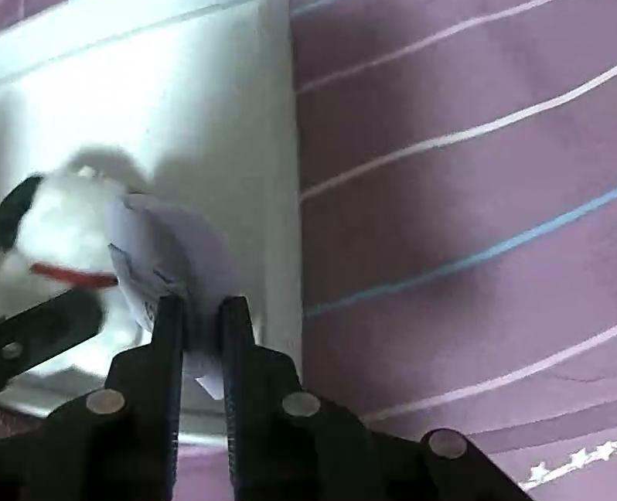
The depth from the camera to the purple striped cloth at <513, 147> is 16.4 cm.
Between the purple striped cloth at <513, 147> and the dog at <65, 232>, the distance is 17.2 cm.
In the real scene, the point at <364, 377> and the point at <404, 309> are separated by 2.7 cm, point to point.
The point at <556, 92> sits 16.2 cm from the camera.
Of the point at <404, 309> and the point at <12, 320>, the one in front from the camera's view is the point at <12, 320>.
